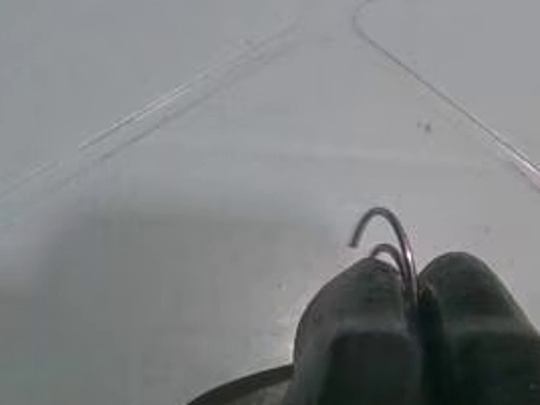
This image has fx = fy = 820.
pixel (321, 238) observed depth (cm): 14.4
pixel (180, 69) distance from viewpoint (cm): 17.2
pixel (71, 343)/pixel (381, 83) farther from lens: pixel (381, 83)
